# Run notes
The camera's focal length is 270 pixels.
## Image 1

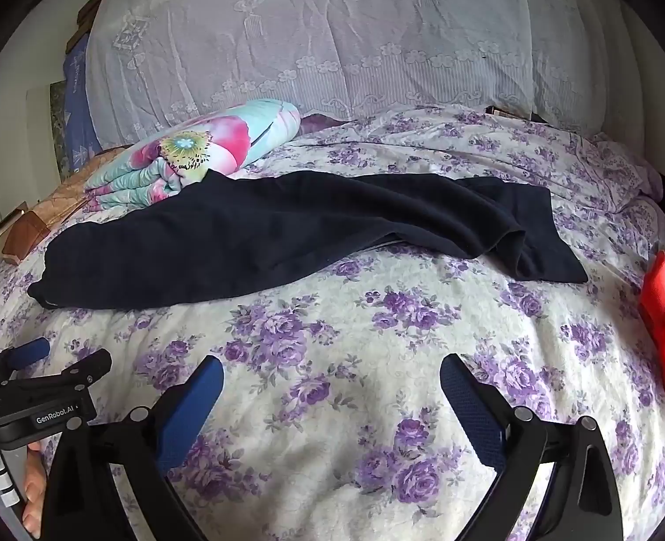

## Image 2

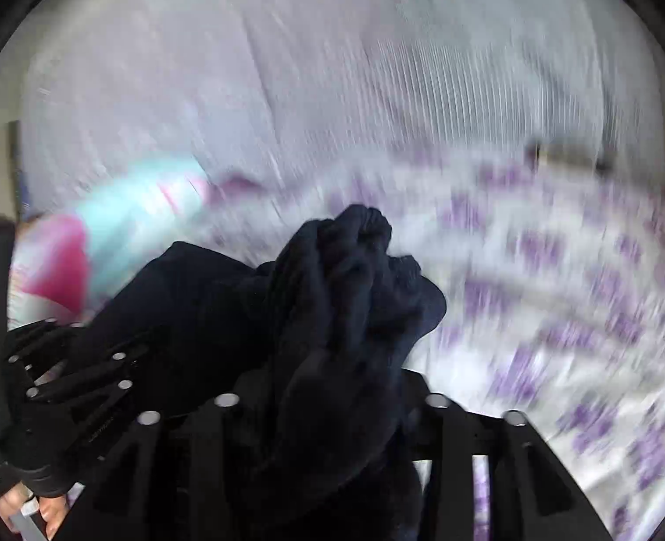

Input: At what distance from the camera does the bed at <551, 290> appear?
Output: about 5.8 inches
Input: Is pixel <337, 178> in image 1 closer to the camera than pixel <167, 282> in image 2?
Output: nope
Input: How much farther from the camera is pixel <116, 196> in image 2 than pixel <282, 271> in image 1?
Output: 2.3 inches
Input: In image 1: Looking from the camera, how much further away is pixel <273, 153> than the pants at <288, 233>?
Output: about 11.4 inches
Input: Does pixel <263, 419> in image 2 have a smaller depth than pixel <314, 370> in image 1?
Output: yep
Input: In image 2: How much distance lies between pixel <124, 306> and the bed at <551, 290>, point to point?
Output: about 12.9 inches
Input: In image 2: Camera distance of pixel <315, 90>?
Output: about 10.5 inches
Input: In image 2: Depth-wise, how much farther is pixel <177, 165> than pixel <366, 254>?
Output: about 9.3 inches
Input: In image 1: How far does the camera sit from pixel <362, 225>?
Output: about 9.0 inches
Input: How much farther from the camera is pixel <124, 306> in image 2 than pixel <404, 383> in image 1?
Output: 1.5 inches
